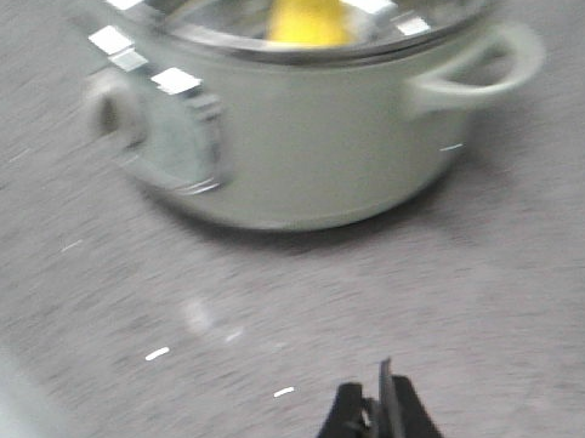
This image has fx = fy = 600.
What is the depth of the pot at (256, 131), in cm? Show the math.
Physical span ~ 19.4 cm
Opposite edges: (87, 108), (480, 108)
Span in pixels = 480 - 87 = 393 px
Depth = focal length * physical span / span in pixels = 600 * 19.4 / 393 = 29.6 cm
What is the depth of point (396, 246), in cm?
38.3
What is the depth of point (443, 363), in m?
0.338
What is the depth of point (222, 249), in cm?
36.9
